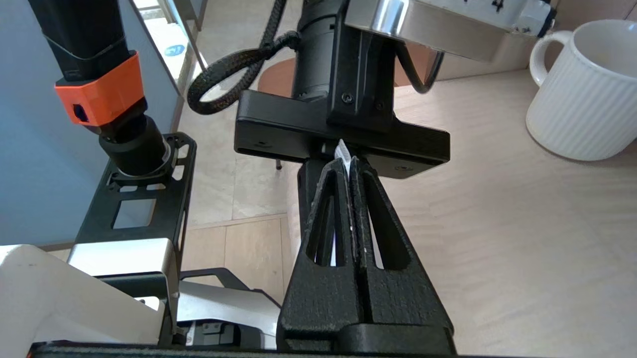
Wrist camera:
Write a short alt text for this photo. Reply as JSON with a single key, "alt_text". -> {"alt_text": "Close-up view from a robot's wrist camera, showing black gripper fingers over a light wooden surface with other robot parts nearby."}
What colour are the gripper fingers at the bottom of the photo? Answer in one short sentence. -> The gripper fingers are black.
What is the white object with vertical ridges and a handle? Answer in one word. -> Mug
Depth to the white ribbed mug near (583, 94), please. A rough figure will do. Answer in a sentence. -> It's about 272 mm away.
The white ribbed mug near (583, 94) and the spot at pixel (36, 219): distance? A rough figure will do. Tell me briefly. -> Best guess: 1405 mm.
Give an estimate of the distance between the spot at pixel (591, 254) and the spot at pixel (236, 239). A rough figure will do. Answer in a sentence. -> I get 1068 mm.
